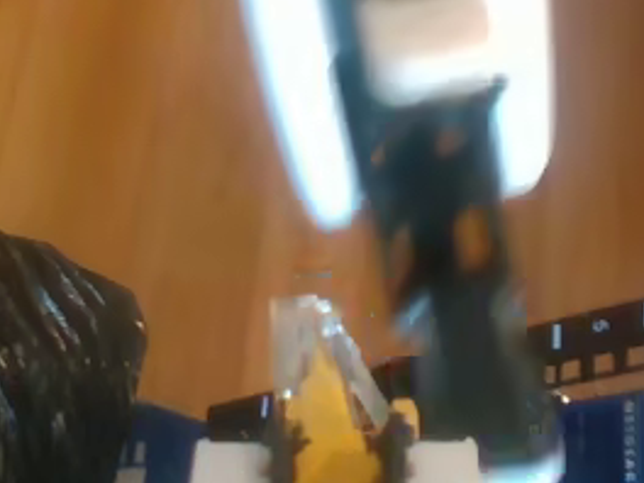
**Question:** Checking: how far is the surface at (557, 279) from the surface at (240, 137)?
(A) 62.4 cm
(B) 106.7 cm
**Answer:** (A)

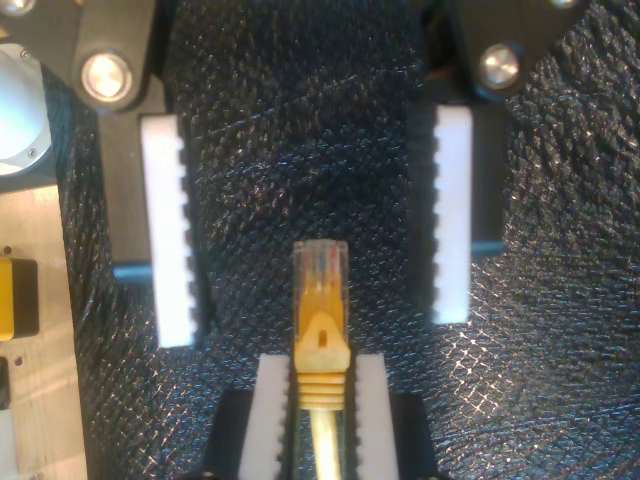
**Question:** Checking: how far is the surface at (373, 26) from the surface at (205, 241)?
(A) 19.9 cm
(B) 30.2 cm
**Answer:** (A)

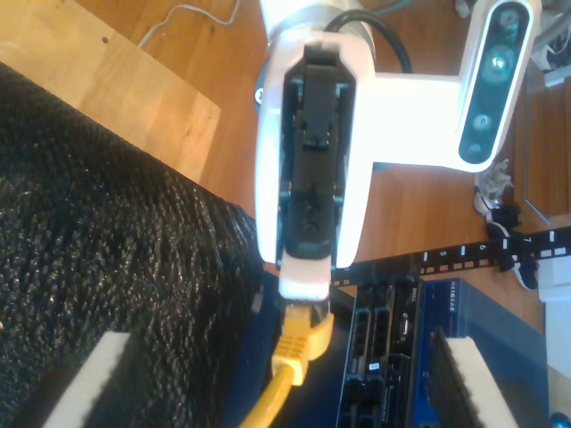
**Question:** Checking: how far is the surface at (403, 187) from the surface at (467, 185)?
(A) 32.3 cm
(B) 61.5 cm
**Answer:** (B)

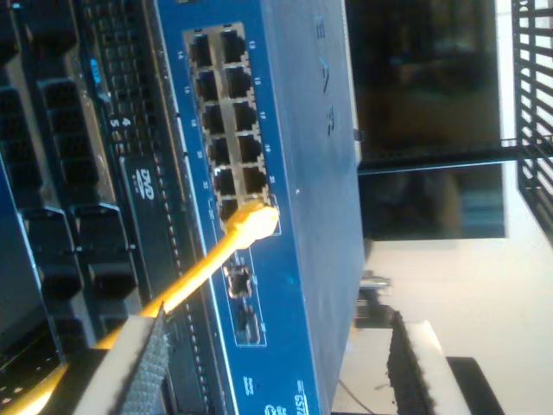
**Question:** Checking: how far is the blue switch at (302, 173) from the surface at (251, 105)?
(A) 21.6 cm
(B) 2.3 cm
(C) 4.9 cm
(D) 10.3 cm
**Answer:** (C)

